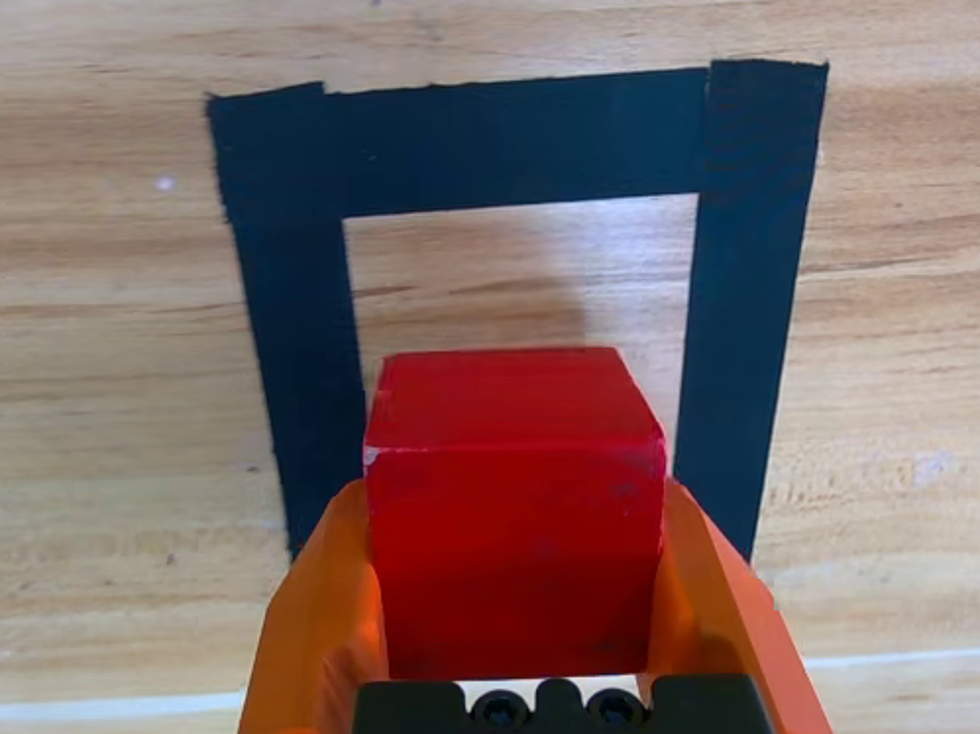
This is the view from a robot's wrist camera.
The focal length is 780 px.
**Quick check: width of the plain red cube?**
0.041 meters.

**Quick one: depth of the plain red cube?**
0.106 meters.

